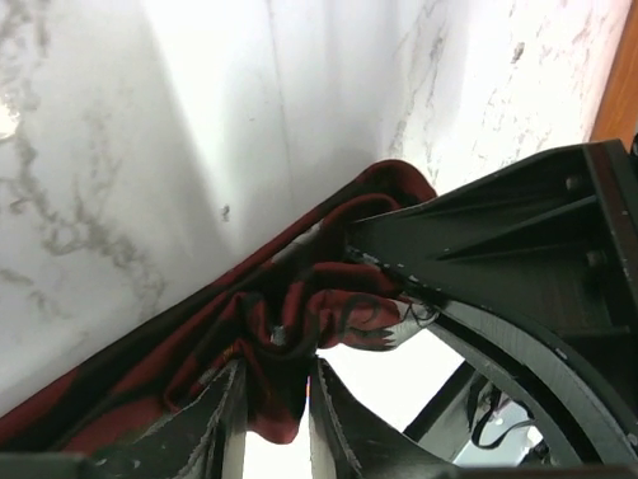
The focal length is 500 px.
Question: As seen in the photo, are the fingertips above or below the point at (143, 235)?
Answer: below

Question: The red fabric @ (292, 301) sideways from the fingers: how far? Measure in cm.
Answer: 0.5 centimeters right

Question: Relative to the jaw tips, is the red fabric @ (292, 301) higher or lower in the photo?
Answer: higher

